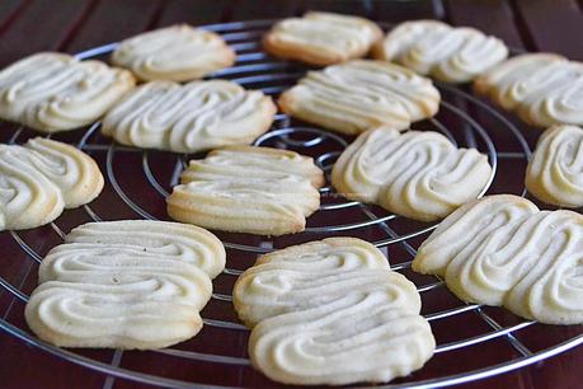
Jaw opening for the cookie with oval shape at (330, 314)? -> ~0.056 m
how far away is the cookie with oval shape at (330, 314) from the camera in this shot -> ~0.336 m
